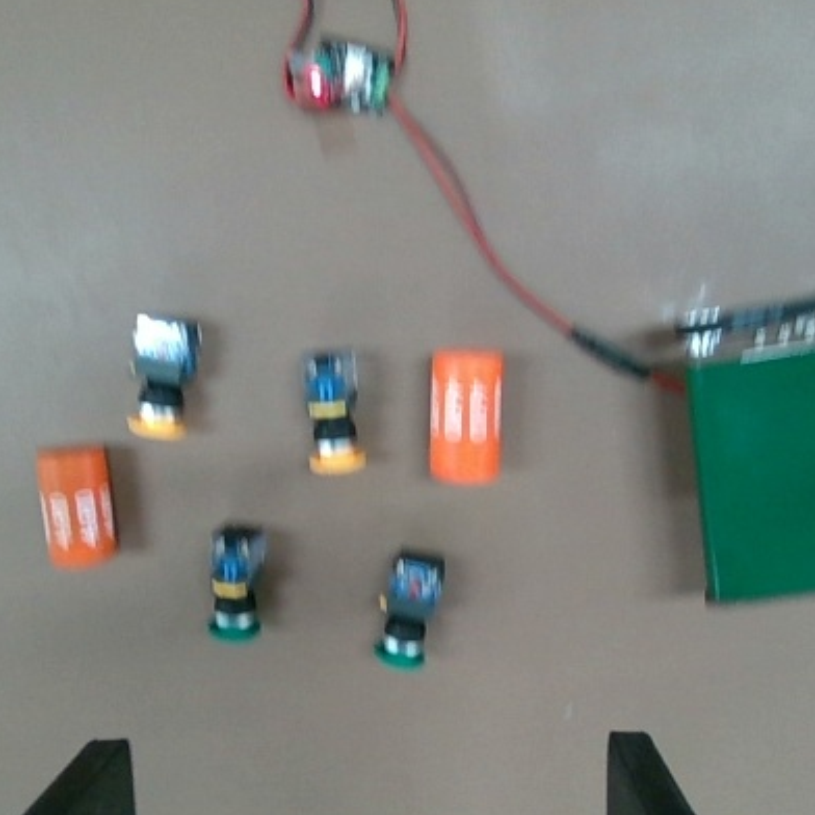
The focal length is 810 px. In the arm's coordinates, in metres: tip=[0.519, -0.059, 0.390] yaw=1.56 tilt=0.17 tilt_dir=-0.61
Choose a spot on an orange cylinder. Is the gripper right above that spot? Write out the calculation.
Orange cylinder: at (464, 379)
Where the gripper would land: (464, 421)
Error right in the image ≈ 0.001 m
Error up in the image ≈ 0.026 m
Image right, in the arm's axes = (cos(yaw), sin(yaw)) = (cos(1.56), sin(1.56)) = (0.011, 1.000)
Image up, in the arm's axes = (-sin(yaw), cos(yaw)) = (-1.000, 0.011)
Move = error right × image right + error up × image up = 0.001 × (0.011, 1.000) + 0.026 × (-1.000, 0.011) = (-0.026, 0.001) m
New position = tip + move = (0.519, -0.059) + (-0.026, 0.001) = (0.493, -0.058) m
Length of the move = √((-0.026)² + 0.001²) = 0.026 m
Lined up (within 0.02 m)? 0.026 ≥ 0.02, so no
